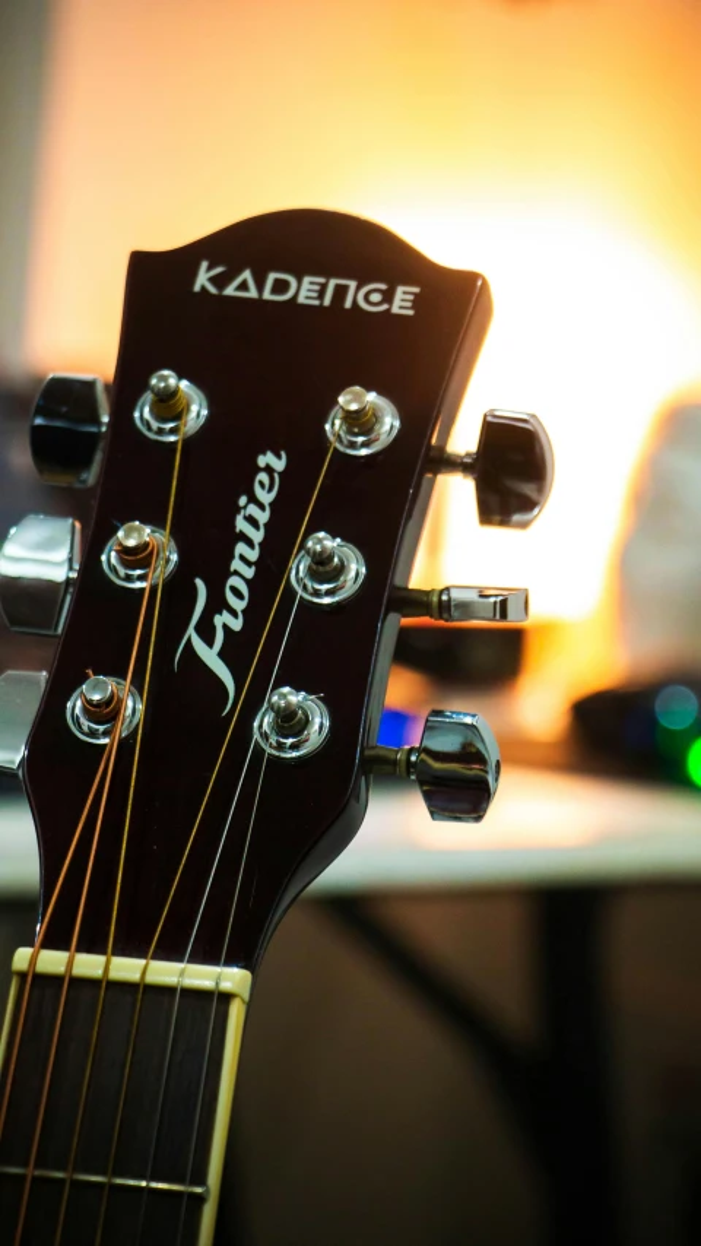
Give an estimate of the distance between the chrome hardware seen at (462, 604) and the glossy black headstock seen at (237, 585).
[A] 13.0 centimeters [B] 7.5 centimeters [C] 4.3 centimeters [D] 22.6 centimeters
C
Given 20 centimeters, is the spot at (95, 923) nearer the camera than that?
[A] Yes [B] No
B
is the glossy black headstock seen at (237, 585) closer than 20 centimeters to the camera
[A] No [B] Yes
A
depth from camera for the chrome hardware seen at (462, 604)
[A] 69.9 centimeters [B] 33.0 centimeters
B
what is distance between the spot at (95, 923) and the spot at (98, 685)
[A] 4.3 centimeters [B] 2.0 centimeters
A
